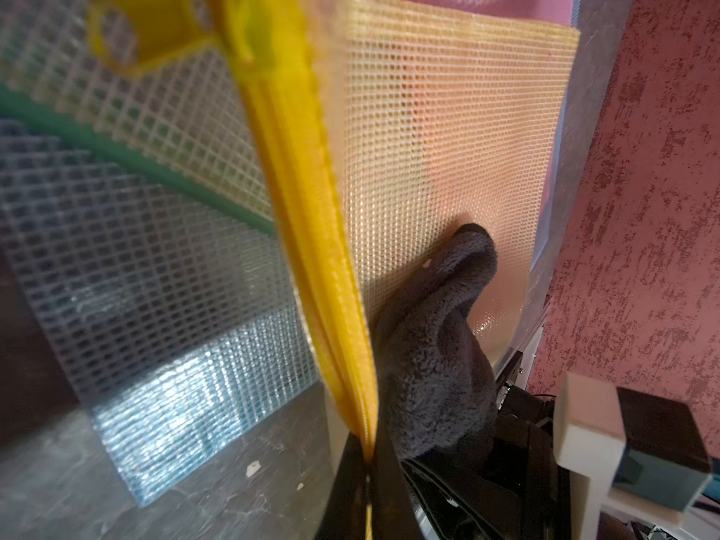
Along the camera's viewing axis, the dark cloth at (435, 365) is 13.6 cm out.
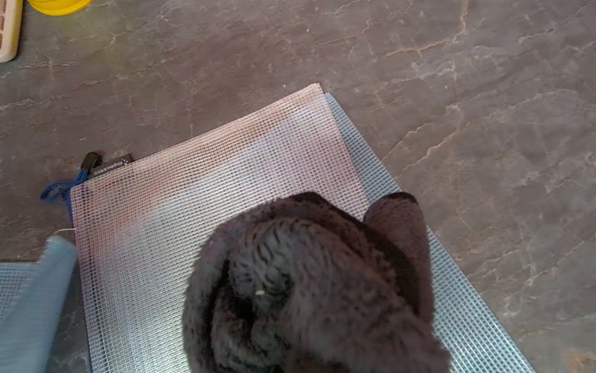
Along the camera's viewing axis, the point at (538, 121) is 22.1 cm out.
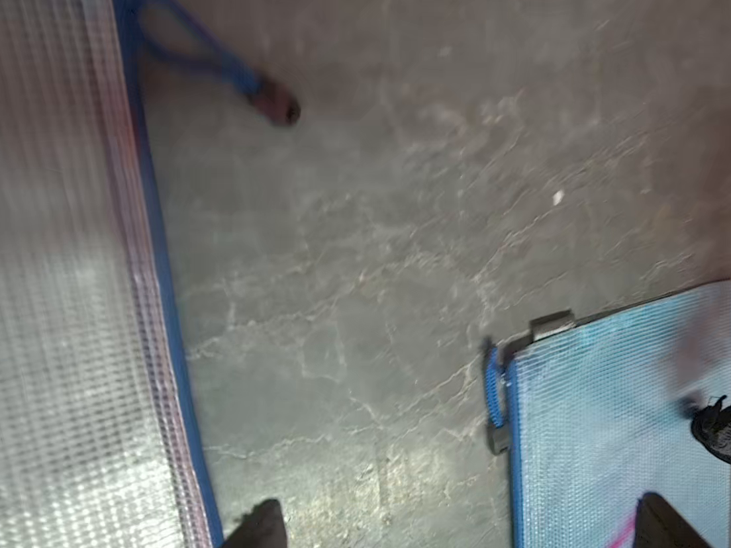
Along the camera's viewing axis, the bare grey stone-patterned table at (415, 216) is 20.9 cm out.
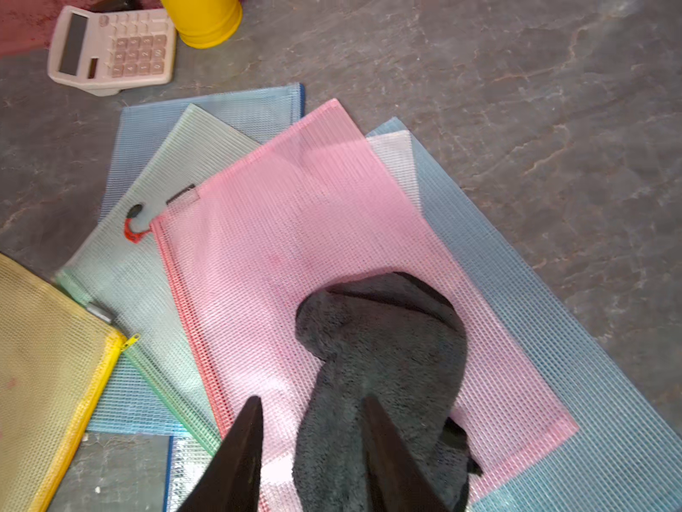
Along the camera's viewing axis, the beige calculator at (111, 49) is 34.9 cm out.
